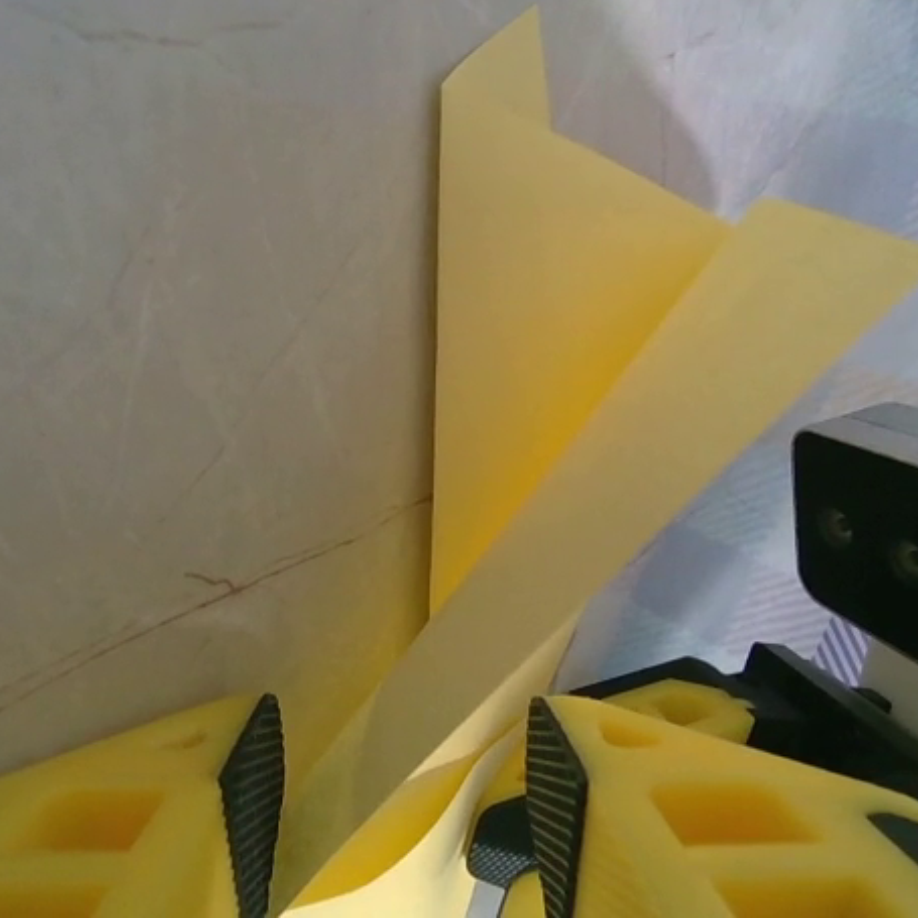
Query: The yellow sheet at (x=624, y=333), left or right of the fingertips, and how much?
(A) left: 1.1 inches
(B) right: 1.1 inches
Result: (B)
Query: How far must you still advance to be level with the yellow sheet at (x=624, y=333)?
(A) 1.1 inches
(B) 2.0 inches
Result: (A)
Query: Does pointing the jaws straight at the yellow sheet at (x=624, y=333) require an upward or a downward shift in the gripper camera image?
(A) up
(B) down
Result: (A)
